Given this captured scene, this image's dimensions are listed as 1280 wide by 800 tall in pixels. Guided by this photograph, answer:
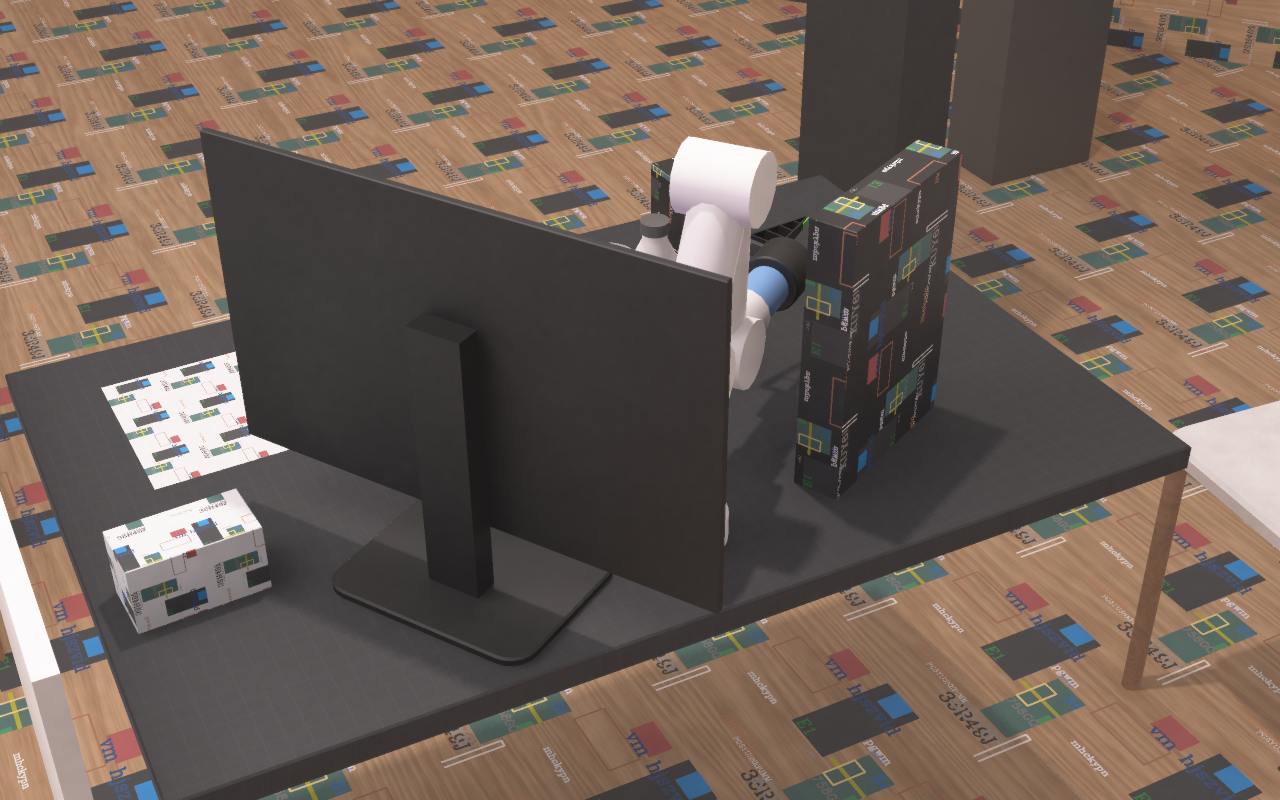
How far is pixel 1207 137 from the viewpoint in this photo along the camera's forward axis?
13.764 feet

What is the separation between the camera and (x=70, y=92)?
445.4 cm

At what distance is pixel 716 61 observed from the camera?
15.129ft

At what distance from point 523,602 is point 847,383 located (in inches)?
14.34

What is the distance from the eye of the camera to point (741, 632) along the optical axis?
2.676 metres

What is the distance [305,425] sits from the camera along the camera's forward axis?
1564mm

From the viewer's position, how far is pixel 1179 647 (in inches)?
104.05

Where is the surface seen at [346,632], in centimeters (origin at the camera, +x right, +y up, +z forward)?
(-26.0, -20.6, 149.0)

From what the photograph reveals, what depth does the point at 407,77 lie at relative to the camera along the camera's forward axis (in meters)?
4.528

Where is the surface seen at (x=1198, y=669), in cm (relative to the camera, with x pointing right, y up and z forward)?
(86.4, -41.7, 260.1)

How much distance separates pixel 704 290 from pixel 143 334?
2.444m

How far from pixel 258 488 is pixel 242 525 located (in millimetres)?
167

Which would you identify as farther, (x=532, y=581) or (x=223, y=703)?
(x=532, y=581)

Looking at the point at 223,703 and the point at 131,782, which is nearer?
the point at 223,703

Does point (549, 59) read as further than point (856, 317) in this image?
Yes

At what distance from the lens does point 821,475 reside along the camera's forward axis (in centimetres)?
164.4

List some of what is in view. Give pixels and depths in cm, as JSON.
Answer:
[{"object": "monitor", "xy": [480, 393], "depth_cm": 141.3}]

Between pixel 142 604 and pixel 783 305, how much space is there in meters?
0.680
